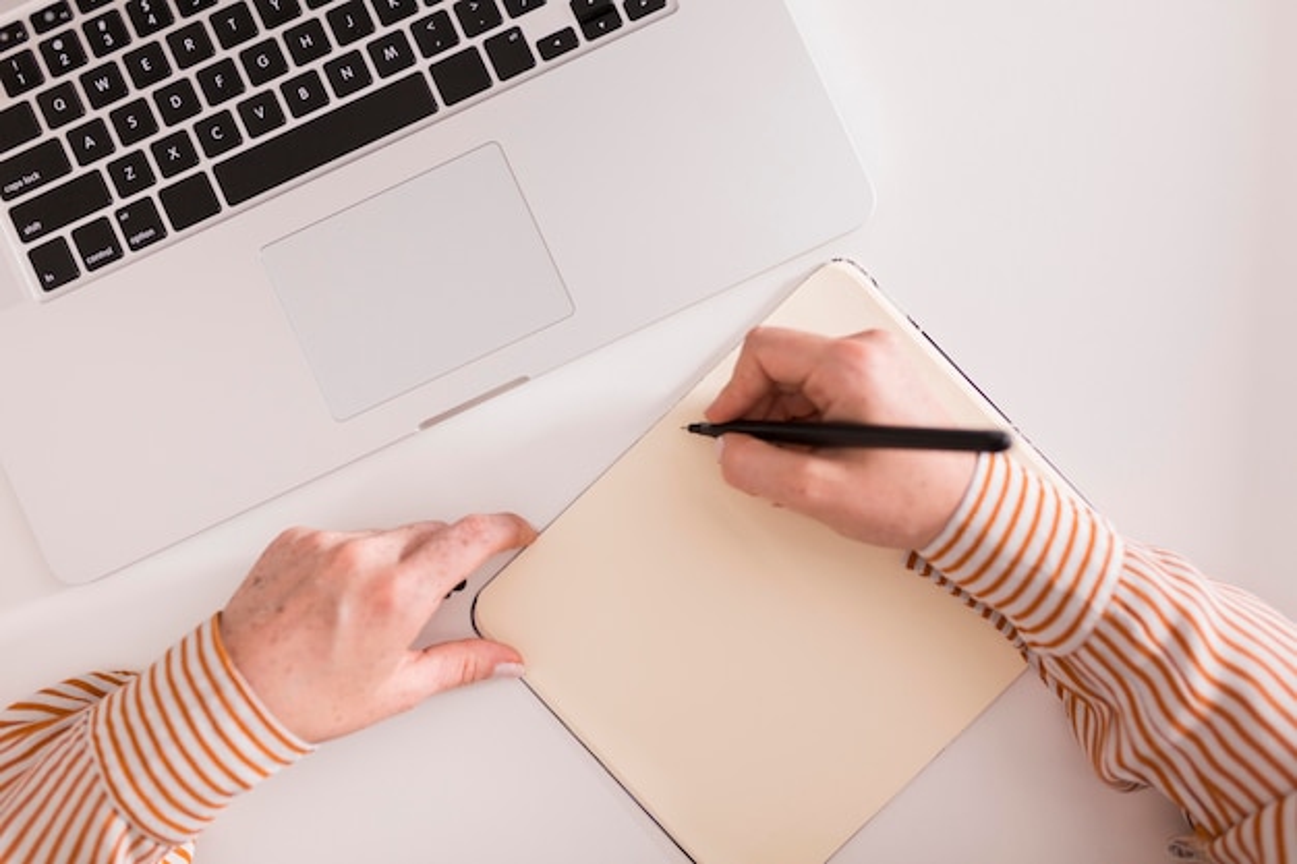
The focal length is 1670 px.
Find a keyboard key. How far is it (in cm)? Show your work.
Position in the image: (324, 139)
Edges: (220, 187), (429, 92)
Span in pixels = √((429 − 220)² + (187 − 92)²) = 230 px
Actual span ≈ 9.4 cm
Distance = focal length × actual span ÷ span in pixels = 1670 × 9.4 ÷ 230 = 68.3 cm
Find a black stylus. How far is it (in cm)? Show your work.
Position in the image: (860, 434)
Edges: (690, 429), (1010, 442)
Span in pixels = √((1010 − 690)² + (442 − 429)²) = 320 px
Actual span ≈ 12.1 cm
Distance = focal length × actual span ÷ span in pixels = 1670 × 12.1 ÷ 320 = 63.1 cm
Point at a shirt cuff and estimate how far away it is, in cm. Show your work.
Position in the image: (187, 738)
Edges: (127, 817), (239, 674)
Span in pixels = √((239 − 127)² + (817 − 674)²) = 182 px
Actual span ≈ 7.1 cm
Distance = focal length × actual span ÷ span in pixels = 1670 × 7.1 ÷ 182 = 65.1 cm
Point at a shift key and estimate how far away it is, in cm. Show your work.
Position in the image: (61, 206)
Edges: (15, 226), (106, 185)
Span in pixels = √((106 − 15)² + (226 − 185)²) = 100 px
Actual span ≈ 4.1 cm
Distance = focal length × actual span ÷ span in pixels = 1670 × 4.1 ÷ 100 = 68.5 cm
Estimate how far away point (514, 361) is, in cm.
69.0
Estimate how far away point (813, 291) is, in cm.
69.8
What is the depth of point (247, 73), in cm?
67.9
